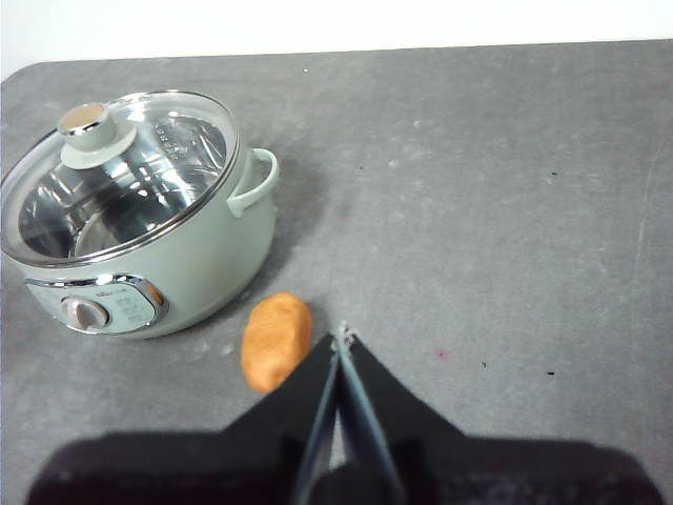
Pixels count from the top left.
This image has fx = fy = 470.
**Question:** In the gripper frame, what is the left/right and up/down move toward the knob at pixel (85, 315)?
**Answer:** Aligning the claw with the knob at pixel (85, 315) in the gripper's own frame takes 22.2 centimeters to the left and 12.7 centimeters down.

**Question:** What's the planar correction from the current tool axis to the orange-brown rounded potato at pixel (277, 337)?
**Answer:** Shift 5.6 centimeters to the left and 13.9 centimeters down.

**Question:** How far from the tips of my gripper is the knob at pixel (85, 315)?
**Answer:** That's about 35.6 centimeters.

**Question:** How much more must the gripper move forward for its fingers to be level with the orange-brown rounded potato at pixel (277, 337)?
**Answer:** Close to 23.0 centimeters.

